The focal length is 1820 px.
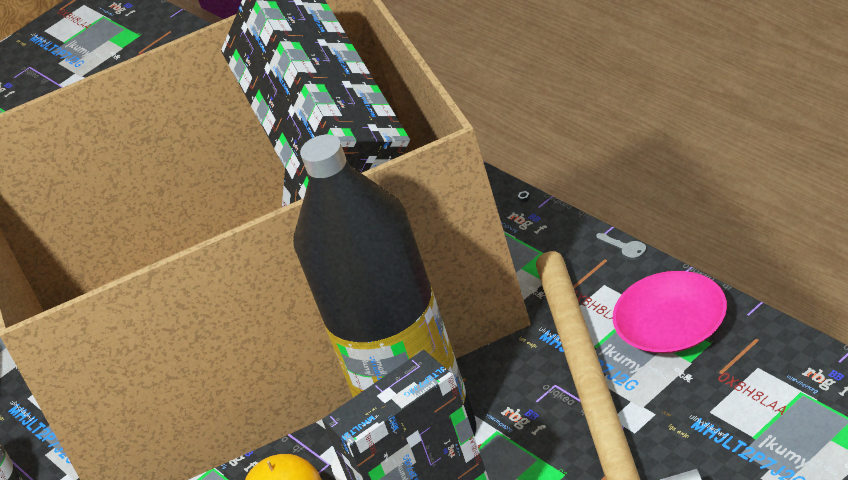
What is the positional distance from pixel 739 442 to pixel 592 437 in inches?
4.52

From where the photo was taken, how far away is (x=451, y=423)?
1317mm

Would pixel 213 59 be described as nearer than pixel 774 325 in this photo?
No

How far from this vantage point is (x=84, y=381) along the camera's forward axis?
1439mm

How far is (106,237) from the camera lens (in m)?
1.73

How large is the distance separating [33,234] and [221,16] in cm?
191.0

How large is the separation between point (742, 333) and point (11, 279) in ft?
2.07

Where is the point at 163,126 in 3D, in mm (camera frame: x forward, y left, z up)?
(1681, 241, 105)

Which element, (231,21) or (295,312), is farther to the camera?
(231,21)

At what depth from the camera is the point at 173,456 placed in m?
1.51

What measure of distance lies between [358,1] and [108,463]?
1.597ft

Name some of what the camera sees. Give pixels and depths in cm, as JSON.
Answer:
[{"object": "box", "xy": [309, 84], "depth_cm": 148.4}, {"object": "bowl", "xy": [669, 311], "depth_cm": 153.8}]

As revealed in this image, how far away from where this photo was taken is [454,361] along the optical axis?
1449mm

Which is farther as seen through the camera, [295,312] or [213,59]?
[213,59]

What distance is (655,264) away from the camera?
62.63 inches

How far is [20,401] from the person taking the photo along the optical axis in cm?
166.4

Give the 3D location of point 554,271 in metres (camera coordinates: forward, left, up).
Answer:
(1.578, -0.113, -0.027)

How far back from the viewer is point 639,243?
161.1 cm
